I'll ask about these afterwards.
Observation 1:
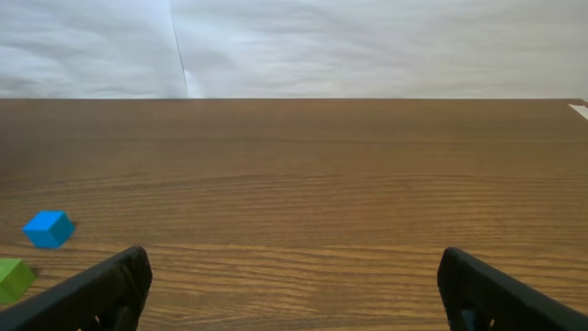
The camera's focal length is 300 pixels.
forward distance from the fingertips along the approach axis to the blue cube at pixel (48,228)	154 millimetres
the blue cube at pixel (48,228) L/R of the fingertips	left
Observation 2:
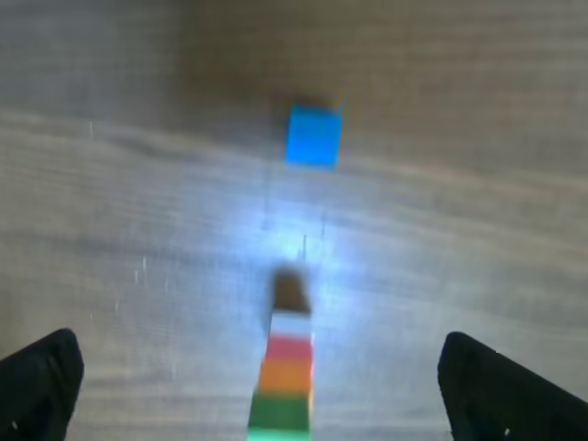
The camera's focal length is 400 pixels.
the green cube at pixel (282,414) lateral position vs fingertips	right: 9 millimetres
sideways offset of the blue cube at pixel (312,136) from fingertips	right: 25 millimetres
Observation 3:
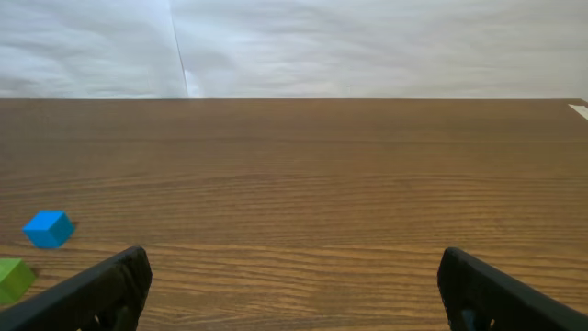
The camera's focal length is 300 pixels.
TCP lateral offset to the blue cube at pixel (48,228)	left: 245 millimetres
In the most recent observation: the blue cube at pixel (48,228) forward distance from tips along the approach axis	154 millimetres
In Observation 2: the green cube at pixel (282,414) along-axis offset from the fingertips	46 millimetres
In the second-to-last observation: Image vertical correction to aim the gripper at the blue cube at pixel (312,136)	up
